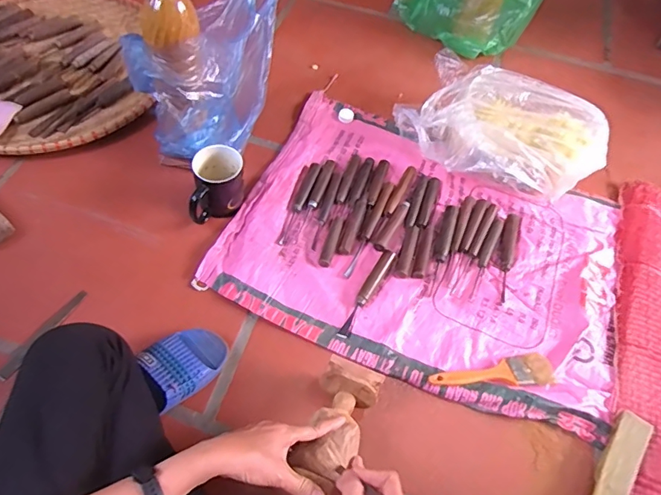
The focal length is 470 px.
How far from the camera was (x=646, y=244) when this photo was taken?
855mm

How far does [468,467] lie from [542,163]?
1.621 ft

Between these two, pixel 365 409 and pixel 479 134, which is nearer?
pixel 365 409

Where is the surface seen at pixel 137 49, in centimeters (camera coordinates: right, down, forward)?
(-30.7, -31.5, 73.1)

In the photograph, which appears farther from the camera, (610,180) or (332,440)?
(610,180)

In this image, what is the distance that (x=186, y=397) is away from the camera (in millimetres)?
626

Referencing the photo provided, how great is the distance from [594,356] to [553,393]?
10.4 cm

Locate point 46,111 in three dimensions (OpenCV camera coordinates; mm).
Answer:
(-534, -256, 848)

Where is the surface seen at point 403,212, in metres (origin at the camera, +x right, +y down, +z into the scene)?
(0.124, -0.061, 0.837)

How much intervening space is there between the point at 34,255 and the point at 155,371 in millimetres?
302

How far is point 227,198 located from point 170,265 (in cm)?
14.1

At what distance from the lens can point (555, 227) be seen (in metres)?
0.855

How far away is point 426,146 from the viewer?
0.890 meters

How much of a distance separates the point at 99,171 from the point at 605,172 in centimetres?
93.5

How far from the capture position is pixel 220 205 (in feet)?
2.526

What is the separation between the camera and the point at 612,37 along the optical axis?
119.6 cm

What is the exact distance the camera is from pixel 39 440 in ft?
1.510

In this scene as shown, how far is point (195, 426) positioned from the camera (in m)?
0.624

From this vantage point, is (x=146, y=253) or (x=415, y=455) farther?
(x=146, y=253)

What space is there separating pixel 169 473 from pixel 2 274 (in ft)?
1.489

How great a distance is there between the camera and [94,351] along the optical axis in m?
0.511

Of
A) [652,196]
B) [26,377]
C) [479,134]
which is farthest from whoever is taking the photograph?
[652,196]

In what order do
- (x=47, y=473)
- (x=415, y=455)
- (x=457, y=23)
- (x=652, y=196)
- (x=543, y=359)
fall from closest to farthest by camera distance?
(x=47, y=473), (x=415, y=455), (x=543, y=359), (x=652, y=196), (x=457, y=23)
